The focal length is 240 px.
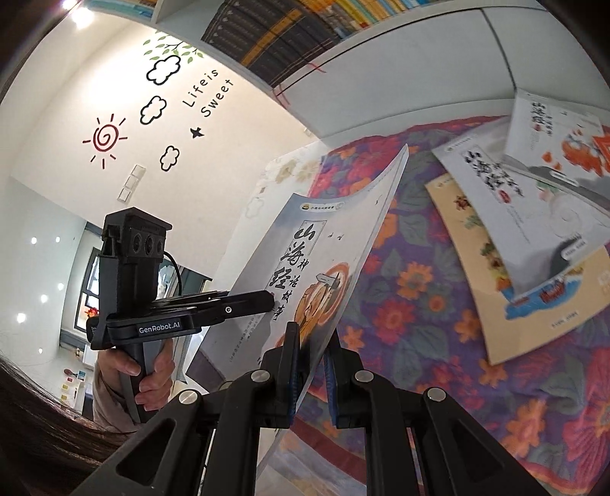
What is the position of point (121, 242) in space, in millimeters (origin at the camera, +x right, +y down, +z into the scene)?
(-146, -21, 140)

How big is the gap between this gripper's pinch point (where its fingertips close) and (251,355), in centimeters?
7.9

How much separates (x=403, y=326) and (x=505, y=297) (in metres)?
0.111

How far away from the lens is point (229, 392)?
0.069 meters

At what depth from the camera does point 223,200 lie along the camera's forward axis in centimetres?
149.7

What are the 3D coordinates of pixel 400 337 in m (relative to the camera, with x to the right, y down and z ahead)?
(0.097, 0.070, 0.222)

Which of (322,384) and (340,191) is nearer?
(322,384)

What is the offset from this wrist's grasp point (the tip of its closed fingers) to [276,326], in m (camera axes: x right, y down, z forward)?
(-0.024, 0.008, 0.048)

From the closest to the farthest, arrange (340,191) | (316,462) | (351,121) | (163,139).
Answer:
(316,462), (340,191), (351,121), (163,139)

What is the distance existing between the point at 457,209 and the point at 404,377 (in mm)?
190

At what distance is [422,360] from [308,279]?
0.456ft

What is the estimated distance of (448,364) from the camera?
0.176 metres

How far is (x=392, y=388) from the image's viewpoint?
7.2cm

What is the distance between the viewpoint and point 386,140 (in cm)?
35.8

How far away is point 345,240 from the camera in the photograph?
0.164 metres

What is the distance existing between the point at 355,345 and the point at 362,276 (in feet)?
0.281

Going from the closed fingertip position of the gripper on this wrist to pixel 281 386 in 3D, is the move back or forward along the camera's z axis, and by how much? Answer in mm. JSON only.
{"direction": "back", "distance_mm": 55}

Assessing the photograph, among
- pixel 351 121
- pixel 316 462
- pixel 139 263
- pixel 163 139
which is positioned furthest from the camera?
pixel 163 139

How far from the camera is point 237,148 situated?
4.945 ft

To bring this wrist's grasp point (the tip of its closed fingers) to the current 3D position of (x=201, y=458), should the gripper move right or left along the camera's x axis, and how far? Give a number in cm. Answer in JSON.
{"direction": "left", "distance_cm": 3.5}

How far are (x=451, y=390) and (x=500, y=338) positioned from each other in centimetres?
6.5

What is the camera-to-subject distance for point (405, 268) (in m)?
0.248

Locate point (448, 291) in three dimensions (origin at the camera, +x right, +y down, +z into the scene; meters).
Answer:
(0.141, 0.022, 0.203)

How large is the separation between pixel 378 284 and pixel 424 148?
220 mm

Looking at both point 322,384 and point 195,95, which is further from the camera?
point 195,95

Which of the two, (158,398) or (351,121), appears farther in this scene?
(351,121)

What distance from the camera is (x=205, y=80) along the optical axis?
1.227 m
